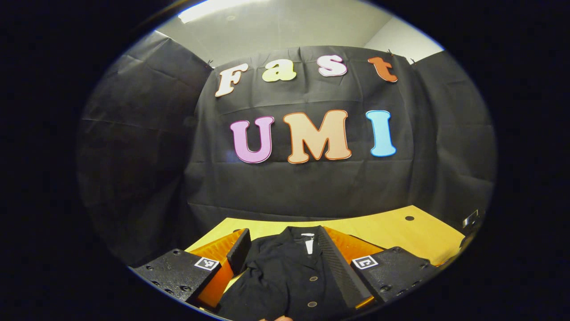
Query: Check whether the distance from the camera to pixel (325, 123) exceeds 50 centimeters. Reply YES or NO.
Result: YES
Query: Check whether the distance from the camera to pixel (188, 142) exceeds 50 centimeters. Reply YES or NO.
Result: YES
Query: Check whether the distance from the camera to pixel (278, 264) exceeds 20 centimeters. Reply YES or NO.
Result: YES
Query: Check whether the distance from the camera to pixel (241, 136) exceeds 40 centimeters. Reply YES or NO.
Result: YES
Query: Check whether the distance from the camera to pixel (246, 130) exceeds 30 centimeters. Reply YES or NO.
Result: YES
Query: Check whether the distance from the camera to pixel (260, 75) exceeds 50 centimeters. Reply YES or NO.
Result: YES
